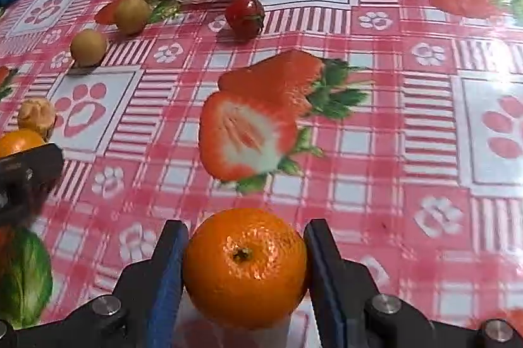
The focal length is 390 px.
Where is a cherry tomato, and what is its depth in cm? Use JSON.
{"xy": [245, 14], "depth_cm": 22.0}
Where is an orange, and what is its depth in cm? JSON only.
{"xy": [245, 259], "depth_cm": 9.7}
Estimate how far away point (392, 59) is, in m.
0.196
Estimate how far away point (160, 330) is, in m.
0.075
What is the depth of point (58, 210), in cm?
18.8
